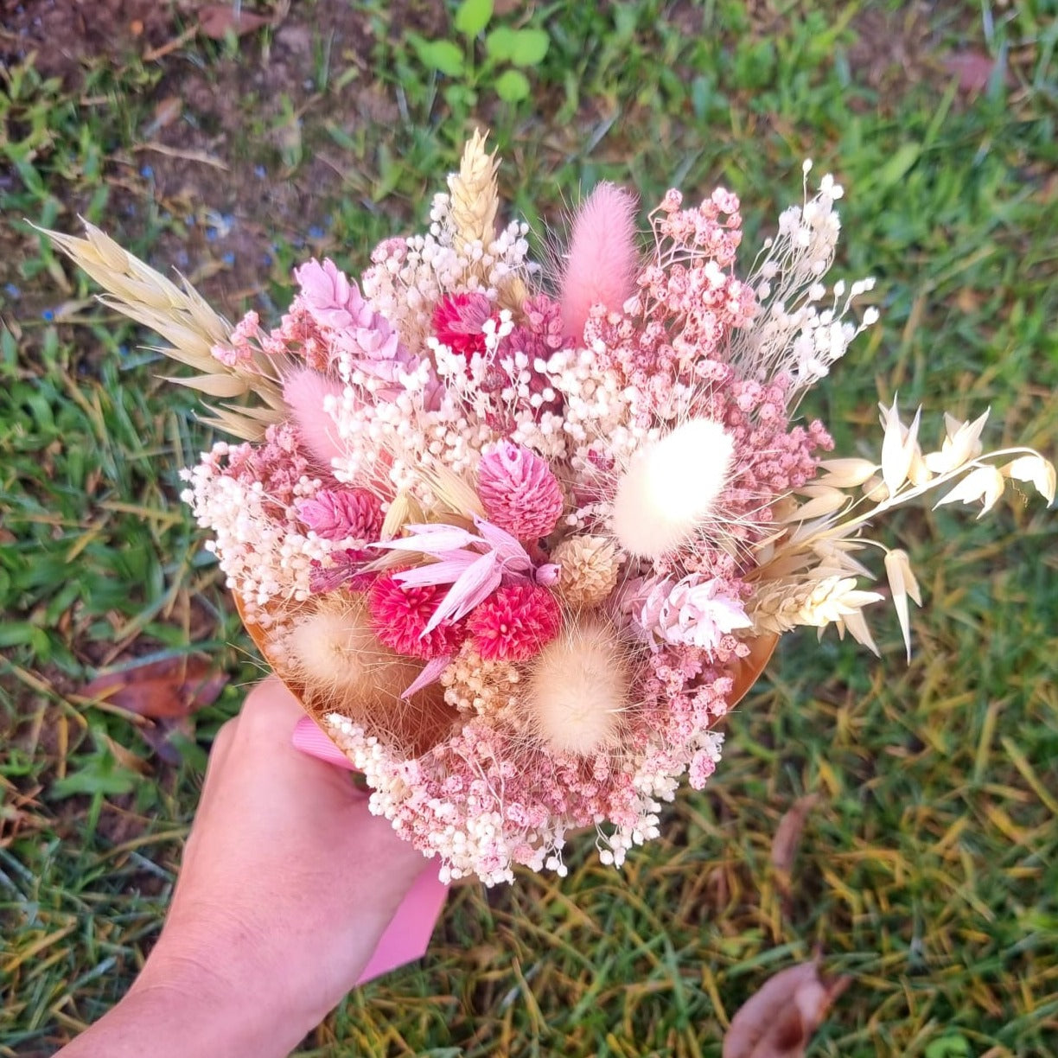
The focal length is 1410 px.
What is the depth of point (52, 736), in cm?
67.7
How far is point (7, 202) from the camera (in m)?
0.71
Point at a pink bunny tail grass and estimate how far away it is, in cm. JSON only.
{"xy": [600, 256], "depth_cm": 42.8}
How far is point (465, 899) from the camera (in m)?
0.66
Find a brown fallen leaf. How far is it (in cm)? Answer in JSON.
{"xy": [161, 686], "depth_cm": 67.8}
